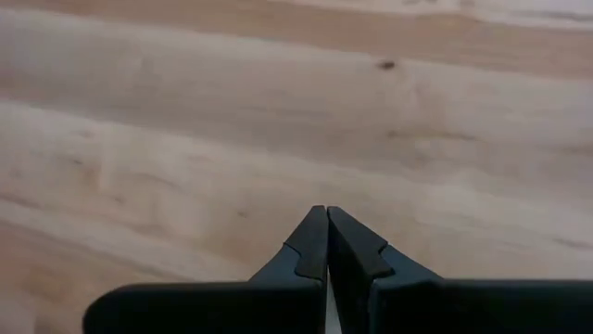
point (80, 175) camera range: 5.3 inches.
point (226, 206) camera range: 4.9 inches.
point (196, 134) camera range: 4.9 inches.
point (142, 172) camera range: 5.1 inches.
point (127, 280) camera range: 5.2 inches.
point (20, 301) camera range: 5.6 inches.
